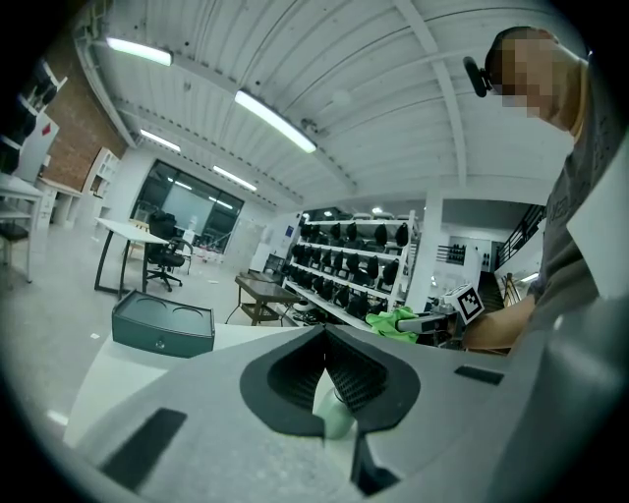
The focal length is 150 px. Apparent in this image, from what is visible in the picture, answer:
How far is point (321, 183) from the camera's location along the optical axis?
127.02 inches

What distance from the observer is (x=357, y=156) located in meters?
2.11

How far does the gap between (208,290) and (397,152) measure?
12.589 ft

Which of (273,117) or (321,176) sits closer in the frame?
(273,117)

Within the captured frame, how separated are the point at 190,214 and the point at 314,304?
4.84 metres

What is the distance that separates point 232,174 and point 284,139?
191.5 cm

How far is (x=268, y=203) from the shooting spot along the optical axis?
5.13 metres

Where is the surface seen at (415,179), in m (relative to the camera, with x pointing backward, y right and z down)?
(-2.060, 1.567, -1.200)

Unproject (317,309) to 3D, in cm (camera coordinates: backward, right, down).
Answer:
(-241.4, -3.8, 98.9)

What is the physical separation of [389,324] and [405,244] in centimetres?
141.3

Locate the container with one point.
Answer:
[332, 412]

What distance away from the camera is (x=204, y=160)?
3.31 m

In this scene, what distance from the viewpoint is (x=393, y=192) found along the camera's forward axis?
2238 mm

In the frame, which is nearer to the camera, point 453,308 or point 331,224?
point 453,308

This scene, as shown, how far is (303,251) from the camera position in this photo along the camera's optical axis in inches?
102.90

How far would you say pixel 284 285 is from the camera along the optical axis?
9.016 feet

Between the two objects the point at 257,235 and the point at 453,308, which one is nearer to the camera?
the point at 453,308

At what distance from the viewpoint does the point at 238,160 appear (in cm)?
300.3
